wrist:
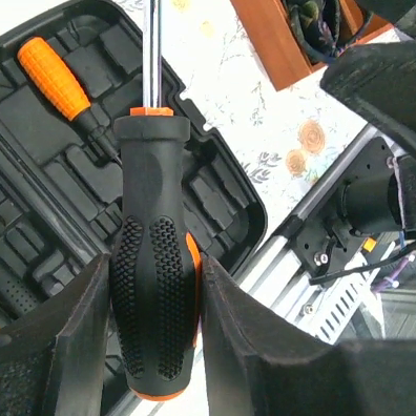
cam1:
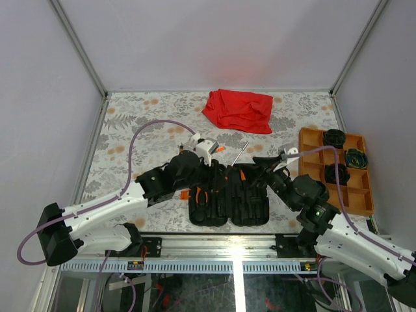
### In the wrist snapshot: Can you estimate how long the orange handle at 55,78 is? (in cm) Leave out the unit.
6

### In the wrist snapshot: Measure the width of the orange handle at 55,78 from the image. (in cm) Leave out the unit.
3

